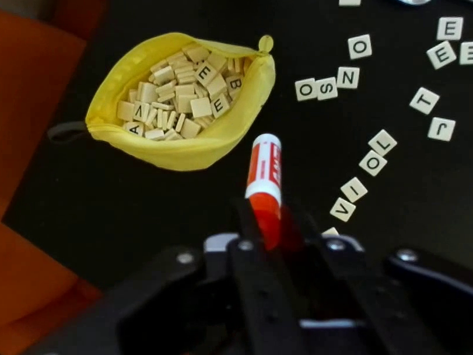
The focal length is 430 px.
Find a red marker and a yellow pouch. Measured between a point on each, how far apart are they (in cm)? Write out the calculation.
Red marker: pixel (265, 167), depth ≈ 18.9 cm
Yellow pouch: pixel (185, 154), depth ≈ 40.8 cm
Difference in the image plane ≈ 4.3 cm
Depth difference = 40.8 − 18.9 = 21.9 cm
Distance = √(difference in the image plane² + depth difference²) = √(4.3² + 21.9²) = 22.3 cm
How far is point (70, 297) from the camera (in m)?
1.024
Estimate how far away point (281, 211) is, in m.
0.163
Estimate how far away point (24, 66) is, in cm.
62.6
